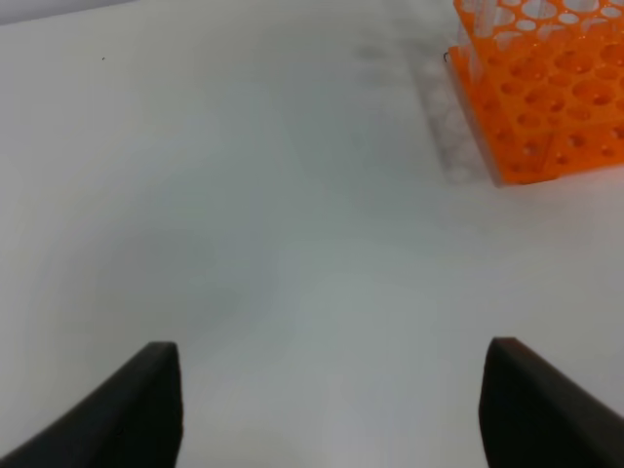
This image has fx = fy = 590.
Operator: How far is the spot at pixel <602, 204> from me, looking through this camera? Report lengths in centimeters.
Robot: 41.8 centimeters
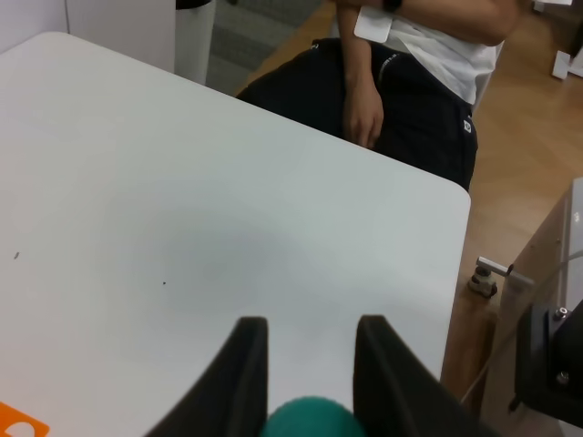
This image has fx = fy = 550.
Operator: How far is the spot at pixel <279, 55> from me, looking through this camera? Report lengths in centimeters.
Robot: 196.5 centimeters
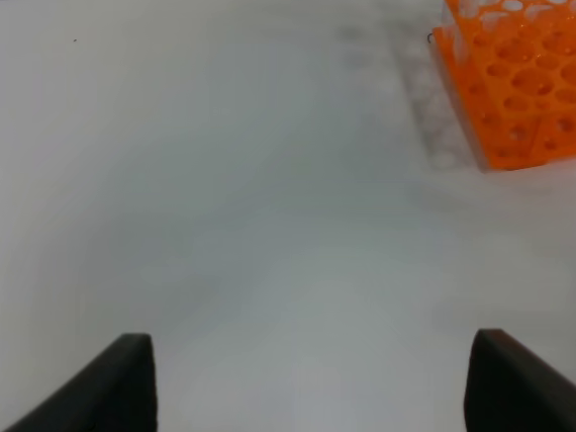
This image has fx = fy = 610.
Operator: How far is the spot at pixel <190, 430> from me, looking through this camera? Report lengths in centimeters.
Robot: 33.5 centimeters
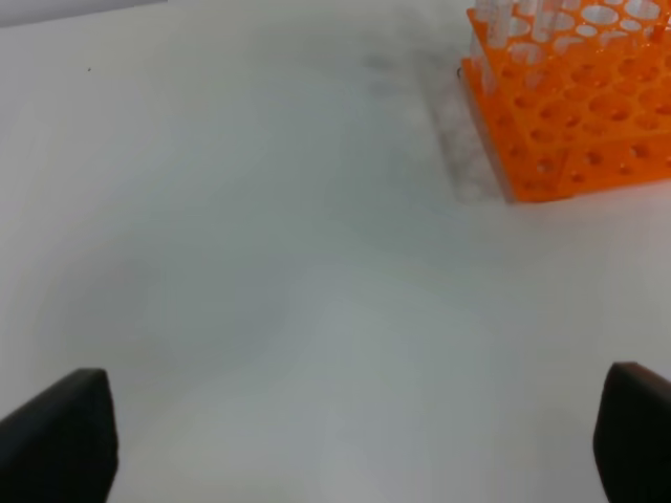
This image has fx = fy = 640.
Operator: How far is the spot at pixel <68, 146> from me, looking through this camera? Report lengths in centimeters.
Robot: 49.4 centimeters
